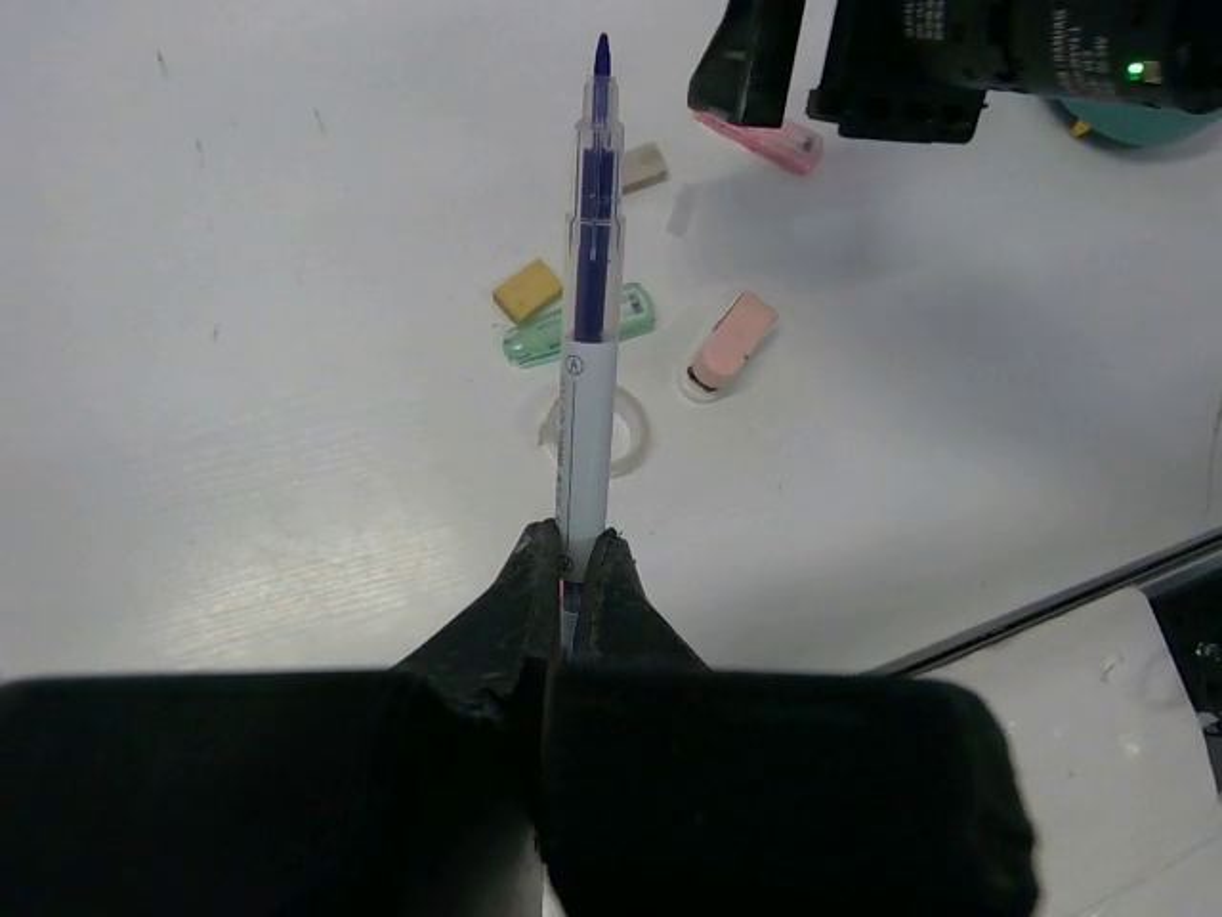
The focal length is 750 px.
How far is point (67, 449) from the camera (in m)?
0.35
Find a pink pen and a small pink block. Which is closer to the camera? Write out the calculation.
Pink pen: pixel (795, 148), depth: about 45.1 cm
Small pink block: pixel (745, 325), depth: about 39.5 cm
Comparison: 39.5 < 45.1
Answer: small pink block
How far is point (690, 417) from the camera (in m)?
0.41
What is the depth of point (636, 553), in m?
0.39
